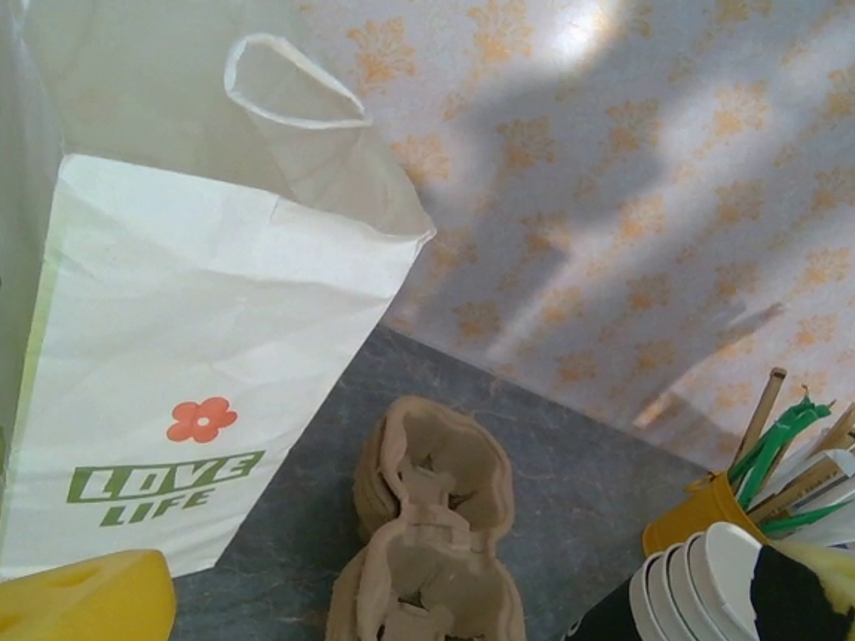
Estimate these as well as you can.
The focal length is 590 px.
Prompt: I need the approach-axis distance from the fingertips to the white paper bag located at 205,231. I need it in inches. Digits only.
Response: 3.5

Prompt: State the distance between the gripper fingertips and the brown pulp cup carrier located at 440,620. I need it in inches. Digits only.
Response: 11.7

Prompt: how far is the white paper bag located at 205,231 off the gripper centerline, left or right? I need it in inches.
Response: 2.8 to the left

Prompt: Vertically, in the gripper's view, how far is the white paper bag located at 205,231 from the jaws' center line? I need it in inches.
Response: 1.3 up

